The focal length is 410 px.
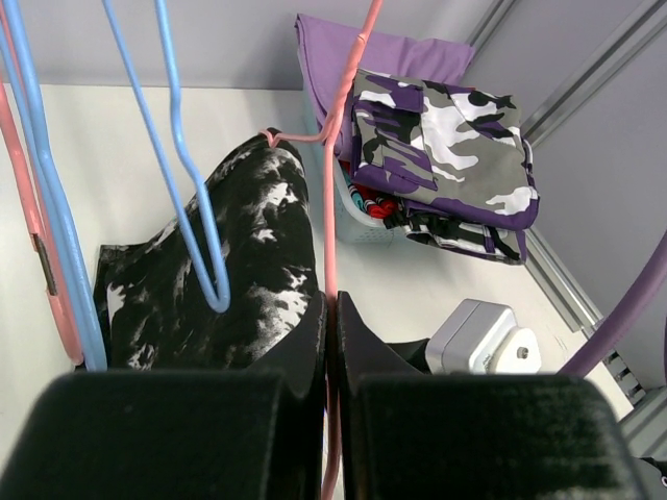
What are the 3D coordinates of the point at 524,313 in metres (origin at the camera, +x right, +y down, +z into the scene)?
(0.305, 0.097, 0.659)

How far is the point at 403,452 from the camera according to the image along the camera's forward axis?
3.1 cm

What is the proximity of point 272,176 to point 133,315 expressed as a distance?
16.9cm

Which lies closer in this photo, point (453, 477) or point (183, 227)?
point (453, 477)

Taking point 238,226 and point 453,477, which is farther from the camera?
point 238,226

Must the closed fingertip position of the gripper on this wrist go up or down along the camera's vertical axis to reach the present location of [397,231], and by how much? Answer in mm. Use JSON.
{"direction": "up", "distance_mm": 44}

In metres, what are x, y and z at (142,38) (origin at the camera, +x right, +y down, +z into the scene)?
(-0.270, -0.298, 0.558)

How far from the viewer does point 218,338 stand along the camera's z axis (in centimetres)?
25.8

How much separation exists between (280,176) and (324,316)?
232 millimetres

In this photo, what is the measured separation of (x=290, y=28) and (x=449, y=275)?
18.38 inches

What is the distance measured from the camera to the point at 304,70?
576mm

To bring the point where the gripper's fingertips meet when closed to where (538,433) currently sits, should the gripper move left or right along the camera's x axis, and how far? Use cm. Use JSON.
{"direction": "right", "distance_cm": 1.8}

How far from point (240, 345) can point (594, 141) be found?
66.5 centimetres

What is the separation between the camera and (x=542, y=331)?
653 mm

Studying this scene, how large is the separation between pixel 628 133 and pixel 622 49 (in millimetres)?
131

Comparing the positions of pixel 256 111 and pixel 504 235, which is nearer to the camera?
pixel 504 235

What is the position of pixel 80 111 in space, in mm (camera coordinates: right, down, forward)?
(-343, -189, 539)

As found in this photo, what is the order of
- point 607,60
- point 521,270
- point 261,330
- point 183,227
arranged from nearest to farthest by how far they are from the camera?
point 261,330, point 183,227, point 607,60, point 521,270

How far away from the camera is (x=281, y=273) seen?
0.267 m

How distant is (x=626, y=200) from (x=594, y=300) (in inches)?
7.19

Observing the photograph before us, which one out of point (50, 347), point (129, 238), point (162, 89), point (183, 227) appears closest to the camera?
point (183, 227)

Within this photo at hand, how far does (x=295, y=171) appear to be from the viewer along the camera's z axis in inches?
13.74

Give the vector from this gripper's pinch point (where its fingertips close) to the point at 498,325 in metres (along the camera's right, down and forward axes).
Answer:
(0.074, 0.015, 0.033)

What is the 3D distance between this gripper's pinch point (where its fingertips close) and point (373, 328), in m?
0.398

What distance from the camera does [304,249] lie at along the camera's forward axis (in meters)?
0.291

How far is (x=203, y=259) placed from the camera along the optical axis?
312mm

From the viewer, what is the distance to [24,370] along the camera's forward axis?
37.0 cm
